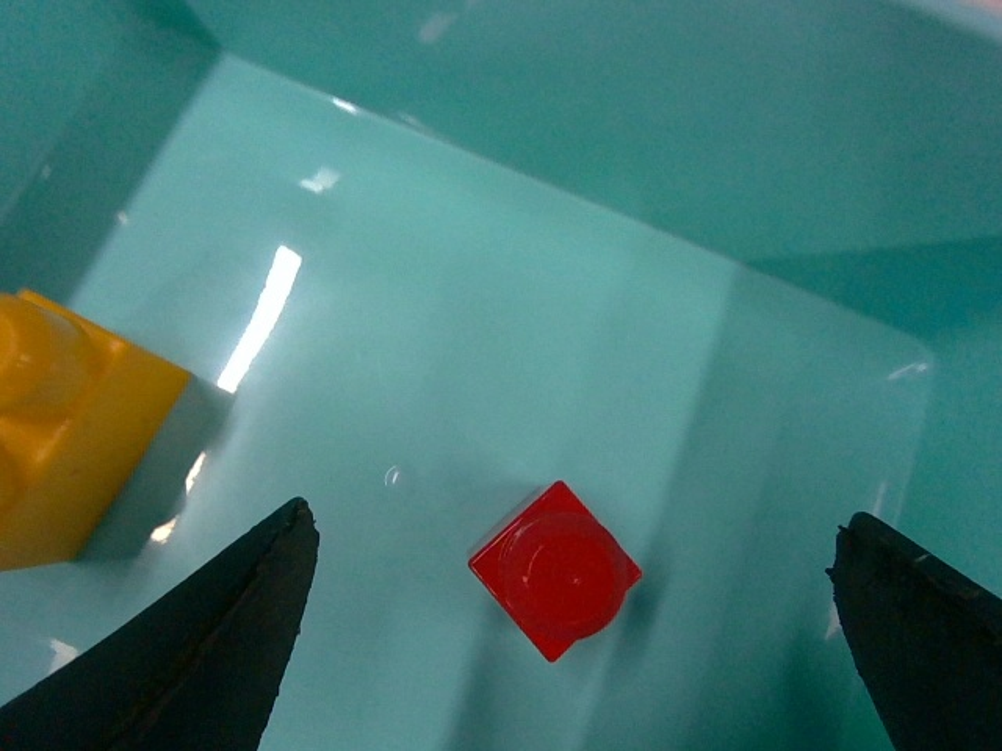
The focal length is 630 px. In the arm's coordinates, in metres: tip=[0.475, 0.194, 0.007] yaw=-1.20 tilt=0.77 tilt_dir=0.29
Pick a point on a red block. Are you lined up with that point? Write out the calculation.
Red block: at (555, 570)
Going straight down, the gripper lands at: (542, 535)
Gap right in the image ≈ 0.002 m
Gap up in the image ≈ -0.007 m
Image right, in the arm's axes = (cos(yaw), sin(yaw)) = (cos(-1.20), sin(-1.20)) = (0.362, -0.932)
Image up, in the arm's axes = (-sin(yaw), cos(yaw)) = (0.932, 0.362)
Move = gap right × image right + gap up × image up = 0.002 × (0.362, -0.932) + (-0.007) × (0.932, 0.362) = (-0.006, -0.004) m
Target = tip + move = (0.475, 0.194) + (-0.006, -0.004) = (0.469, 0.190) m
Length of the move = √((-0.006)² + (-0.004)²) = 0.007 m
Lined up (within 0.02 m)? 0.007 < 0.02, so yes
